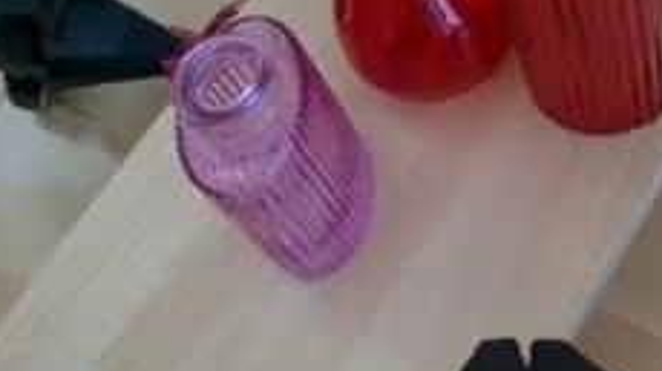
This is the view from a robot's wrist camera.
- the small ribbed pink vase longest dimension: 9.0 centimetres
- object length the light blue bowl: not in the image
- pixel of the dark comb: no dark comb visible
